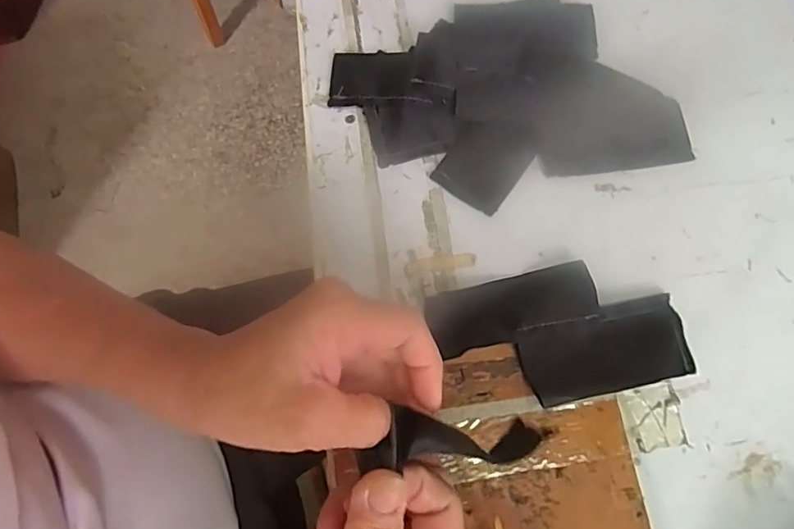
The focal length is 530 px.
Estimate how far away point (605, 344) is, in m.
0.328
